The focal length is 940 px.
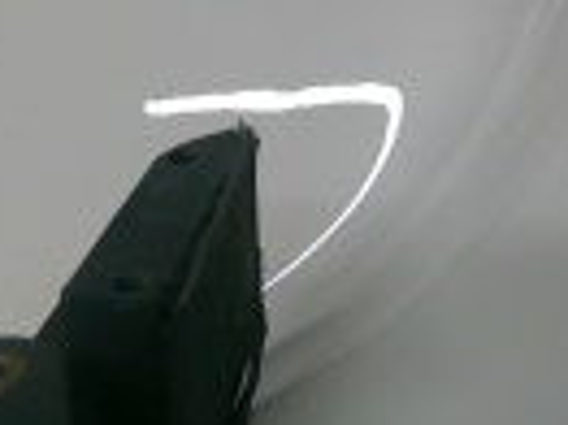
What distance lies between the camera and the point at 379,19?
0.133 meters

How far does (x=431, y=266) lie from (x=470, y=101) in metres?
0.035

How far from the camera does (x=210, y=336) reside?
2.97 inches

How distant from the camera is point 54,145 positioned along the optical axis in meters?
0.145

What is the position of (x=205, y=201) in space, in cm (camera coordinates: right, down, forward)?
(-0.6, -0.1, 8.0)

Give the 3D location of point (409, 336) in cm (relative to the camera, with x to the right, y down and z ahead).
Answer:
(1.1, 1.0, 7.9)

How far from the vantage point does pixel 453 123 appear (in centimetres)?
11.2

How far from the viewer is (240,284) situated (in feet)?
0.278

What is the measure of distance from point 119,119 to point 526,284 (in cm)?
8.3

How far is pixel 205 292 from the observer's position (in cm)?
7.5

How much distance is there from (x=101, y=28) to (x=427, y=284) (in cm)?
9.4

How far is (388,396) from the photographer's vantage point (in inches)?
2.99

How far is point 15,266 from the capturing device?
5.23 inches

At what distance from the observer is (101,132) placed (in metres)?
0.142

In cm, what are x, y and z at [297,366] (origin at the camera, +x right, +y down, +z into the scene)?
(0.1, 1.3, 8.3)
